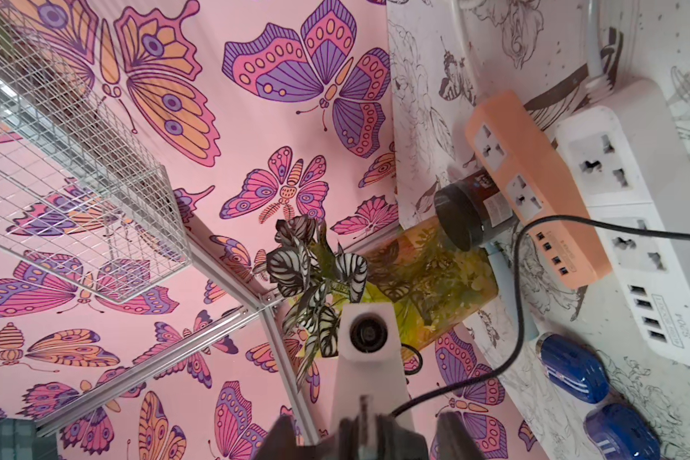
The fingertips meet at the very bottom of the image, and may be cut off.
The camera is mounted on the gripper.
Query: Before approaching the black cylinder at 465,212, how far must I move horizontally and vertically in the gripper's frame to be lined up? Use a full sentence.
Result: The in-plane displacement from the gripper axis to the black cylinder at 465,212 amounts to 3.9 inches to the right and 2.7 inches down.
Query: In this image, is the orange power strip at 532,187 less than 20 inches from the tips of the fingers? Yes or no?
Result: yes
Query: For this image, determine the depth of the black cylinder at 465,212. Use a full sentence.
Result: Along the camera's viewing axis, the black cylinder at 465,212 is 14.6 inches out.
